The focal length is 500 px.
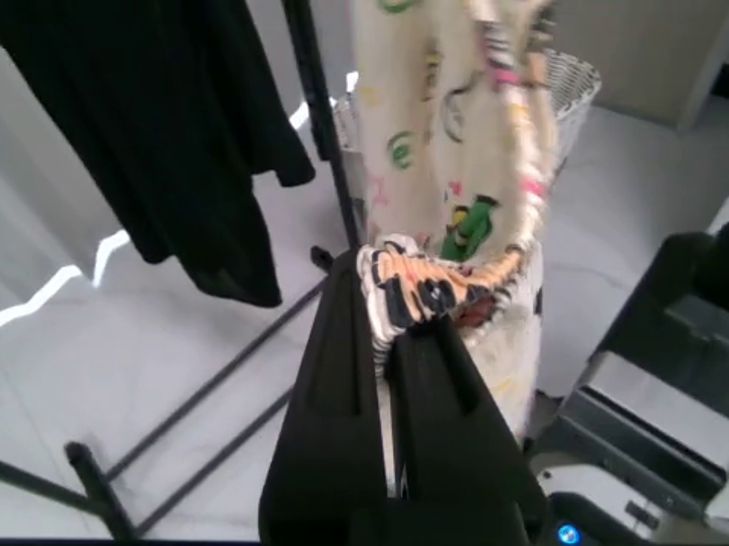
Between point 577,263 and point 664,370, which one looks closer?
point 664,370

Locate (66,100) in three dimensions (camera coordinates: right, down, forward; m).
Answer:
(-0.375, -0.217, 0.597)

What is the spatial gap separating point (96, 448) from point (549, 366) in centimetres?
98.7

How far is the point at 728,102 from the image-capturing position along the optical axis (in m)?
1.506

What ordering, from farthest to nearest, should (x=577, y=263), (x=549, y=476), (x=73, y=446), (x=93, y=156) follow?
(x=577, y=263), (x=73, y=446), (x=93, y=156), (x=549, y=476)

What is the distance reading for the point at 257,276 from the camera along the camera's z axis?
0.759 m

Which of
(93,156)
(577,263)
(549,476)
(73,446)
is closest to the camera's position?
(549,476)

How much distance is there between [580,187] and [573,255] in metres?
0.243

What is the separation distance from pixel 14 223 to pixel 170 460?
2.357ft

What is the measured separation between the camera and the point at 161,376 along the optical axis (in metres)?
1.131

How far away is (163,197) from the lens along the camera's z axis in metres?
0.667

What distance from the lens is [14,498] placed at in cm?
98.0

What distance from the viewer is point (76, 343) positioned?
3.974 feet

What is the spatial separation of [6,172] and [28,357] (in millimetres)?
462

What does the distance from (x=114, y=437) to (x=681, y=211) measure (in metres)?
1.447

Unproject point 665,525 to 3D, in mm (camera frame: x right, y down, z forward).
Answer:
(264, 223, 453)

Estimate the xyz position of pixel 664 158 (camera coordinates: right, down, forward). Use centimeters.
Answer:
(81.1, -31.1, 140.4)

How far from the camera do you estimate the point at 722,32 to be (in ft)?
4.243

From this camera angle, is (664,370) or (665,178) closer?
(664,370)

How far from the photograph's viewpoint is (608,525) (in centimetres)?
45.3

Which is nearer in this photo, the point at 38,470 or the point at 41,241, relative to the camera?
the point at 38,470

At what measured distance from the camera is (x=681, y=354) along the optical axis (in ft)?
1.748

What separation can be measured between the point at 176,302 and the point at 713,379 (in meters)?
1.121
